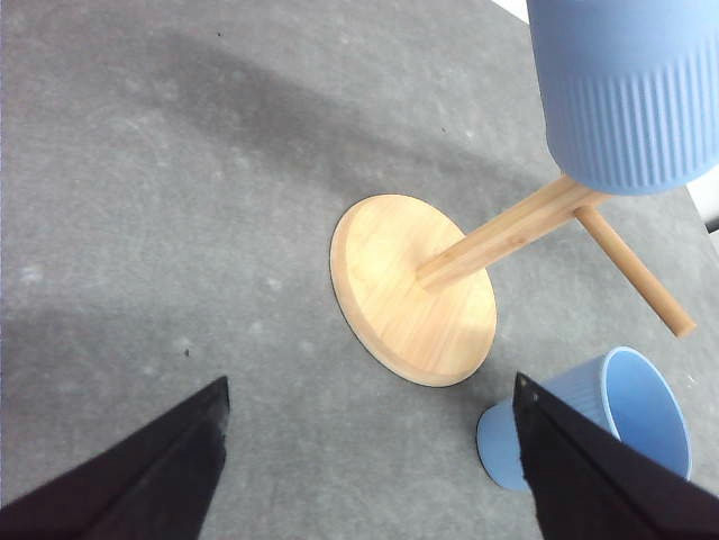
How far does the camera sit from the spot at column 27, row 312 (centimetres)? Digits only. 24
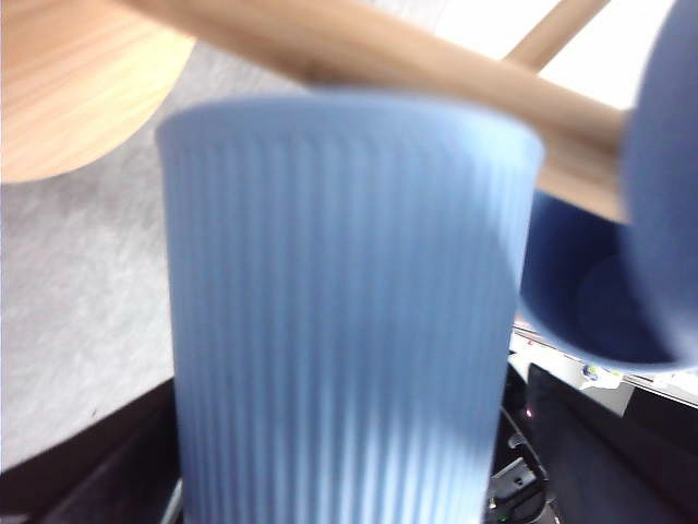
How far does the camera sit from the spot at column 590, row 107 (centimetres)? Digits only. 11
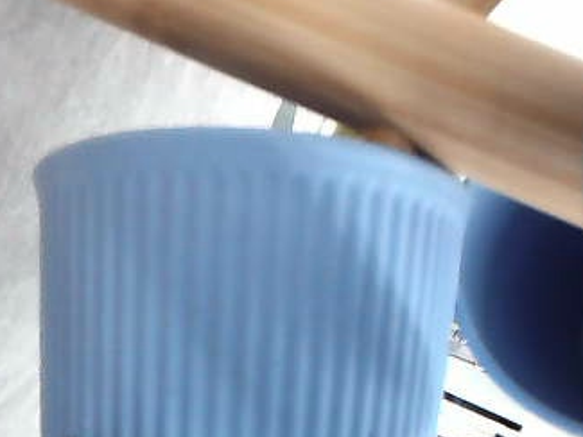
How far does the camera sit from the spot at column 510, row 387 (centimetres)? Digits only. 17
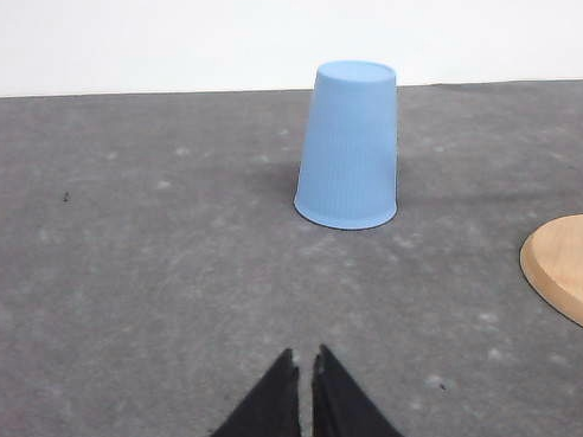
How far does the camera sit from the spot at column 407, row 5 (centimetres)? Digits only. 71
